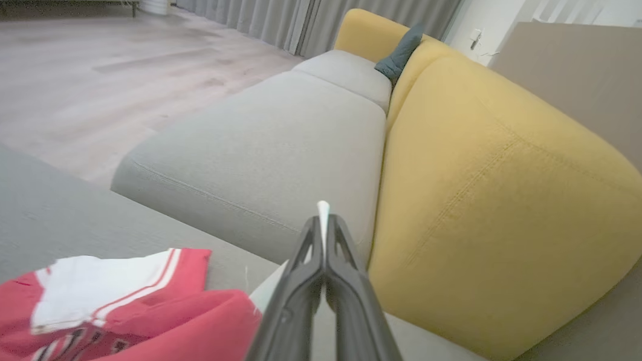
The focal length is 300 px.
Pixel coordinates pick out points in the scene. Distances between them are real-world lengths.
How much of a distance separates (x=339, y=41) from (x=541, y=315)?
267.6 cm

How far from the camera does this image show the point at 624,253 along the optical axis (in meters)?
0.387

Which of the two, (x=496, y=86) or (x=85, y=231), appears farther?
(x=496, y=86)

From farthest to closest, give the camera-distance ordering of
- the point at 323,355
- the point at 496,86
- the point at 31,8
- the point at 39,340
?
the point at 31,8
the point at 496,86
the point at 323,355
the point at 39,340

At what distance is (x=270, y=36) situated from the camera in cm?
359.7

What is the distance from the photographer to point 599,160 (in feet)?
1.271

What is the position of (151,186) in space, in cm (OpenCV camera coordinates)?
(-33.4, 1.2, 58.2)

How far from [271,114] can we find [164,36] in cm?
221.3

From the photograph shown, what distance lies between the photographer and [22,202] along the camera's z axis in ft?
1.264

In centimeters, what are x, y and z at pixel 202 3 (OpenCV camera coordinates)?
(-140.5, -209.1, 360.4)

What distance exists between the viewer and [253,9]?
3.507m

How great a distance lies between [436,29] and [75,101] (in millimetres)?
3247

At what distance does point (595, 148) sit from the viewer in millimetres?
401

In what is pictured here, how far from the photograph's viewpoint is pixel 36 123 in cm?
110.5

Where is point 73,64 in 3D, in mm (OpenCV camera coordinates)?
(-1327, -624, 1587)

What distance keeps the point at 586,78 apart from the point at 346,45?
217.4 centimetres

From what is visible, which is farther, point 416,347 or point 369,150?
point 369,150

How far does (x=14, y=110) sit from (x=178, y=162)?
3.515 feet

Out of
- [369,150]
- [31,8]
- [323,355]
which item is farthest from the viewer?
[31,8]

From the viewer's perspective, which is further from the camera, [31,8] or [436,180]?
[31,8]

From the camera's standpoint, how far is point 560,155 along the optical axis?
384mm

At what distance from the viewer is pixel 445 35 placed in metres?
3.141

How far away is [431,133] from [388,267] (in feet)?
1.010
